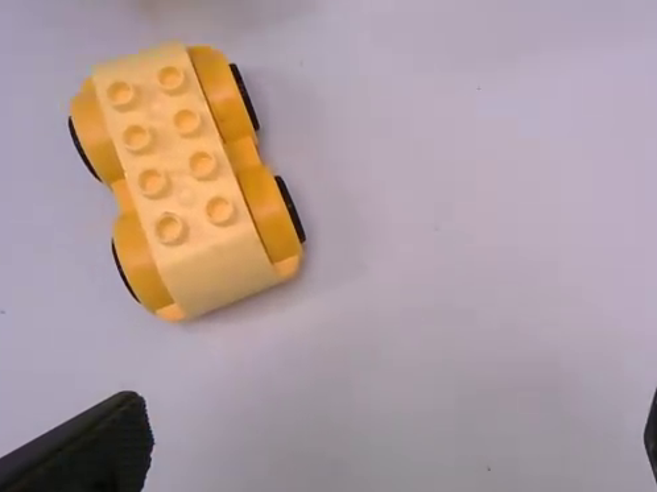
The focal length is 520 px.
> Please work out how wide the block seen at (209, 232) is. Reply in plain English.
The real width of the block seen at (209, 232) is roughly 5.0 cm.
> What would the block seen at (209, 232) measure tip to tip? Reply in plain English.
Judging from the image, the block seen at (209, 232) is about 8.9 cm long.
